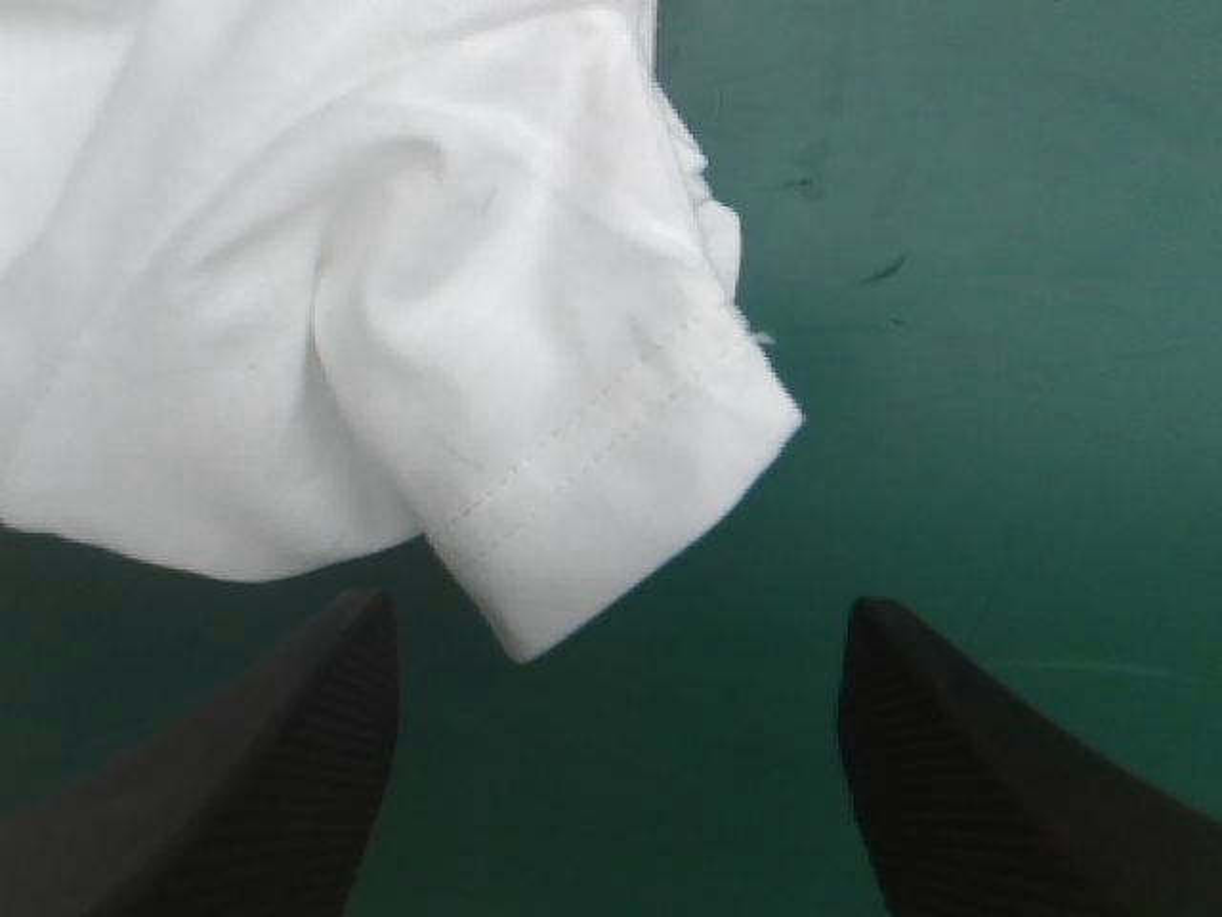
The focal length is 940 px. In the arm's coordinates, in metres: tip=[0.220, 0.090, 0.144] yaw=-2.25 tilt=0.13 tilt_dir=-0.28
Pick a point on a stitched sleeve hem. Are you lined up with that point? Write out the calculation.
Stitched sleeve hem: pixel (631, 478)
Where the gripper would land: (623, 609)
Offset right in the picture ~ 0.001 m
Offset up in the picture ~ 0.020 m
Picture right, in the arm's axes = (cos(yaw), sin(yaw)) = (cos(-2.25), sin(-2.25)) = (-0.628, -0.778)
Picture up, in the arm's axes = (-sin(yaw), cos(yaw)) = (0.778, -0.628)
Move = offset right * picture right + offset up * picture up = 0.001 * (-0.628, -0.778) + 0.020 * (0.778, -0.628) = (0.015, -0.013) m
New position = tip + move = (0.220, 0.090) + (0.015, -0.013) = (0.235, 0.077) m
Distance to move = sqrt(0.015**2 + (-0.013)**2) = 0.01985 m
Lined up (within 0.02 m)? 0.01985 < 0.02, so yes
